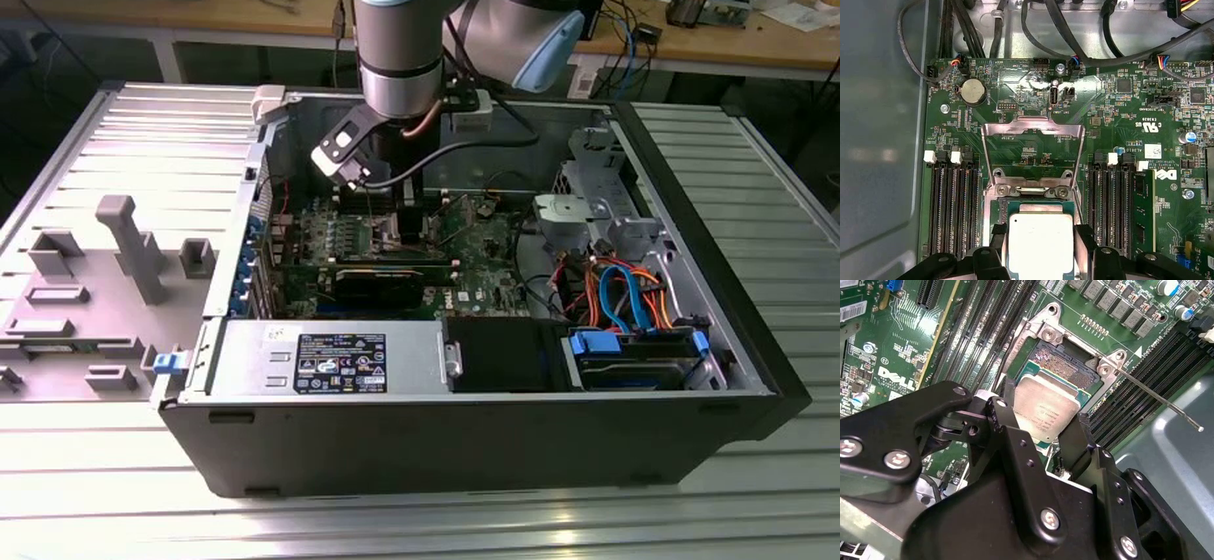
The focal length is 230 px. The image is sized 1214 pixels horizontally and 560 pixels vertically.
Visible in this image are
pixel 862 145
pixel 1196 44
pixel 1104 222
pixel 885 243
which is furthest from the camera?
pixel 1196 44

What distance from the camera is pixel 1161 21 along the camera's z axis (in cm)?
20.3

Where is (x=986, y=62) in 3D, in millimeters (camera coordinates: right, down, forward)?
(-34, -68, 193)

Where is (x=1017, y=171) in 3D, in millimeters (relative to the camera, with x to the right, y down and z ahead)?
(-7, 22, 185)

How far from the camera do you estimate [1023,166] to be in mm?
185

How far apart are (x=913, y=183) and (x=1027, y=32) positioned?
0.159 meters

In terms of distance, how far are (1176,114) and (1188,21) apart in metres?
0.069

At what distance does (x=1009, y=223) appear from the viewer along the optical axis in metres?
0.146

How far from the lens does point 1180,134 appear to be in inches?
7.12

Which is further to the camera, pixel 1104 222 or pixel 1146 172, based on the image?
pixel 1104 222

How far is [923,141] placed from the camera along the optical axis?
18.9 centimetres

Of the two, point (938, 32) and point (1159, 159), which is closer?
point (1159, 159)

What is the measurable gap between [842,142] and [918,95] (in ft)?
0.267

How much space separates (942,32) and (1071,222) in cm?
19.6

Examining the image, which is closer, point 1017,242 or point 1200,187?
point 1017,242

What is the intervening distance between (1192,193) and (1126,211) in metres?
0.053

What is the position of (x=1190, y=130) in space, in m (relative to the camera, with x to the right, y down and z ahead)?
(0.129, -0.010, 0.181)

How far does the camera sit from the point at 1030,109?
0.188 m

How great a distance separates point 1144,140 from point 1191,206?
0.061 metres

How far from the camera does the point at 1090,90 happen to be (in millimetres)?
188

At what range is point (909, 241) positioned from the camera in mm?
174

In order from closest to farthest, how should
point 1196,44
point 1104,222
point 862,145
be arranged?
1. point 862,145
2. point 1104,222
3. point 1196,44

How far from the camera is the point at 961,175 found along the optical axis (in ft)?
0.602
